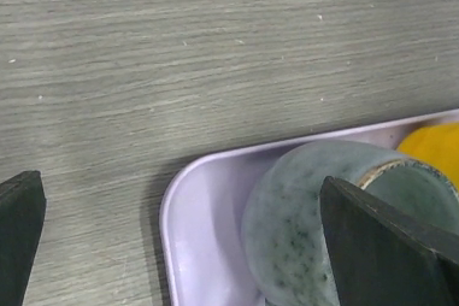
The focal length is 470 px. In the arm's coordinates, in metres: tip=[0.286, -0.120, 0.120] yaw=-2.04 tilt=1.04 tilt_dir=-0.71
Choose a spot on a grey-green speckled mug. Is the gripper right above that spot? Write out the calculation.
Grey-green speckled mug: pixel (296, 224)
Going straight down, the gripper lands at: (108, 182)
Gap right in the image ≈ 0.067 m
Gap up in the image ≈ -0.018 m
Image right, in the arm's axes = (cos(yaw), sin(yaw)) = (cos(-2.04), sin(-2.04)) = (-0.452, -0.892)
Image up, in the arm's axes = (-sin(yaw), cos(yaw)) = (0.892, -0.452)
Move = gap right × image right + gap up × image up = 0.067 × (-0.452, -0.892) + (-0.018) × (0.892, -0.452) = (-0.046, -0.052) m
Target = tip + move = (0.286, -0.120) + (-0.046, -0.052) = (0.240, -0.172) m
Distance to move = √((-0.046)² + (-0.052)²) = 0.069 m
Lined up (within 0.02 m)? 0.069 ≥ 0.02, so no
